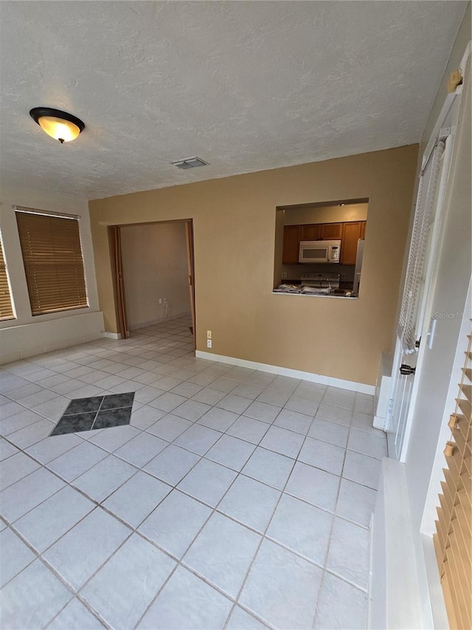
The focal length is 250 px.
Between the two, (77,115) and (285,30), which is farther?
(77,115)

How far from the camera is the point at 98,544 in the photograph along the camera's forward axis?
126 cm

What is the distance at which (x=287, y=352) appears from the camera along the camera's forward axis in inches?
123

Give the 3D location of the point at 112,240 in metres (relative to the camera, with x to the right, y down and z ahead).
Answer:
(-2.10, -1.27, 4.30)

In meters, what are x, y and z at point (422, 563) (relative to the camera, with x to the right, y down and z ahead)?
(0.57, 0.76, 0.77)

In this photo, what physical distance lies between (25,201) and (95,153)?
193 cm

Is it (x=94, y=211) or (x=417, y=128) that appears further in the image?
(x=94, y=211)

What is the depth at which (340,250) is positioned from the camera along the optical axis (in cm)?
445

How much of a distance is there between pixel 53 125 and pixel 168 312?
444cm

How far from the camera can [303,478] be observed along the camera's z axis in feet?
5.46

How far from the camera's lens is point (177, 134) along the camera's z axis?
208 cm

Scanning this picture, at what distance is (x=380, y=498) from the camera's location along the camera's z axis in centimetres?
118

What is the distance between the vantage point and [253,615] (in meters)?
1.01

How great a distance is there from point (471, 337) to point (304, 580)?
1.25m

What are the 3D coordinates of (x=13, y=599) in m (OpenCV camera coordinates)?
(-0.92, 1.18, 1.05)

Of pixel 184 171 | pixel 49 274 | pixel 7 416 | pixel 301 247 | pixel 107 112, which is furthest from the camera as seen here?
pixel 301 247

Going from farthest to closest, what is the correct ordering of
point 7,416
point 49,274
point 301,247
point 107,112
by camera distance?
1. point 301,247
2. point 49,274
3. point 7,416
4. point 107,112

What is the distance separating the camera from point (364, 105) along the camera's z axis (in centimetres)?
168

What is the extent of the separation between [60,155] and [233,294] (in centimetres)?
231

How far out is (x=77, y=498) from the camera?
151 cm

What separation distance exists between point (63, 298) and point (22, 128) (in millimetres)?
2720

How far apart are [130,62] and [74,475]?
97.1 inches

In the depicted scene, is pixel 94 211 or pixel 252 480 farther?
pixel 94 211
